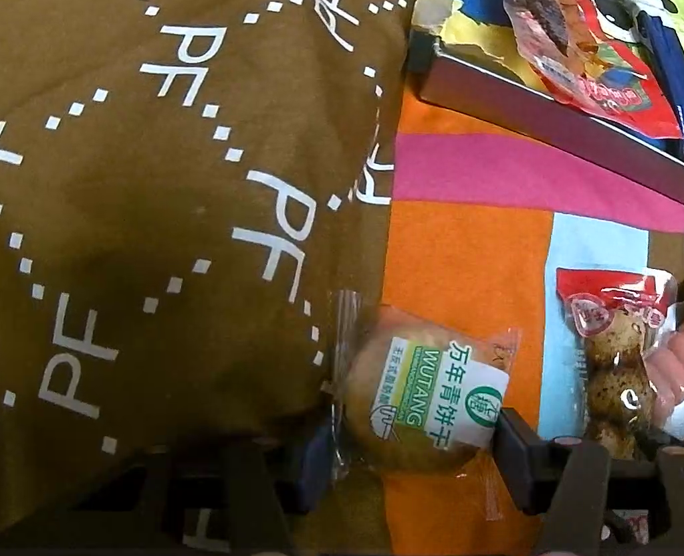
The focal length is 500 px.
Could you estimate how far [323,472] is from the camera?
11.8cm

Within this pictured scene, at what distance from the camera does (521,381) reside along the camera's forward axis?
0.613ft

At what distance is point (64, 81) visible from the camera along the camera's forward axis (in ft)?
0.454

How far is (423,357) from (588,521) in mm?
80

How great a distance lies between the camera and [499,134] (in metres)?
0.220

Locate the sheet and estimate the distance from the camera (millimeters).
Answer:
[464, 252], 197 millimeters

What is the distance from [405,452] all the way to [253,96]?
11.5cm

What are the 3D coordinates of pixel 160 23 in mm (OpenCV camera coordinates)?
(-67, -89, 152)

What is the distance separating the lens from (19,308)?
0.127m

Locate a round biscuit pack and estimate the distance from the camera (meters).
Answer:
(422, 397), 0.136 meters

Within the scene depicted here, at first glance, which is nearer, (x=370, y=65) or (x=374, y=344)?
(x=374, y=344)

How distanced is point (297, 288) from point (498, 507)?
0.106 m

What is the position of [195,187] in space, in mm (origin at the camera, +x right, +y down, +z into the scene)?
(-42, -26, 136)

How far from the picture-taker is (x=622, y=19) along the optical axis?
0.862ft

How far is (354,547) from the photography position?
13.2 centimetres

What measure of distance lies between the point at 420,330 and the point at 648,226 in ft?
0.511

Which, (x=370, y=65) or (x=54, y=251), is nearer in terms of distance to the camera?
(x=54, y=251)

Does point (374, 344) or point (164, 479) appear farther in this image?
point (374, 344)

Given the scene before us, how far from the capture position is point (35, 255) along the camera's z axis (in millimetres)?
130
